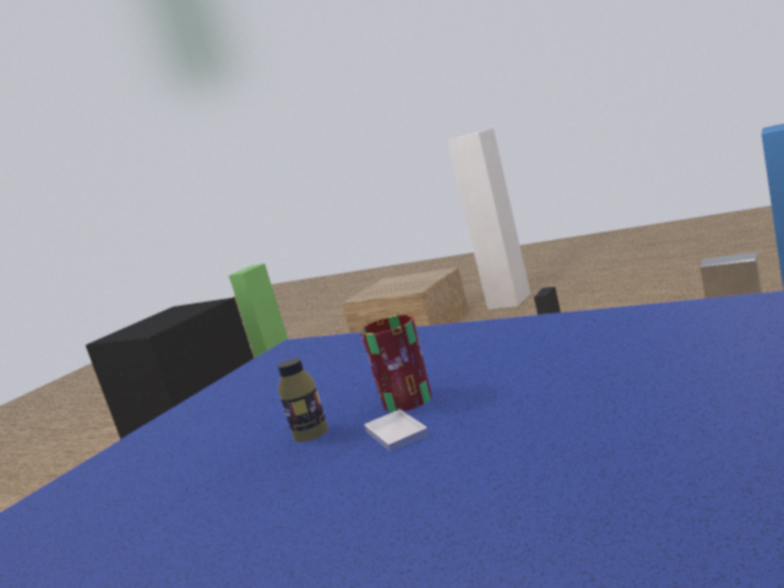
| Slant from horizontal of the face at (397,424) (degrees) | 1 |
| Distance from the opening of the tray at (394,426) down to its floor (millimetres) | 8 |
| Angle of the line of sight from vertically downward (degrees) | 78 |
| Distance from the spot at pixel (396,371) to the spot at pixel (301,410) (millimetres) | 125 |
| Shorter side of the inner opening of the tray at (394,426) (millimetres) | 45 |
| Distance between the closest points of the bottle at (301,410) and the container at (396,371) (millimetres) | 73 |
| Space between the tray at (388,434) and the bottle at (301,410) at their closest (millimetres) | 60 |
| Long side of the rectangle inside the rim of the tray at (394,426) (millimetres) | 74 |
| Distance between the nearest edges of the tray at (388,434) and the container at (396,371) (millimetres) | 16 |
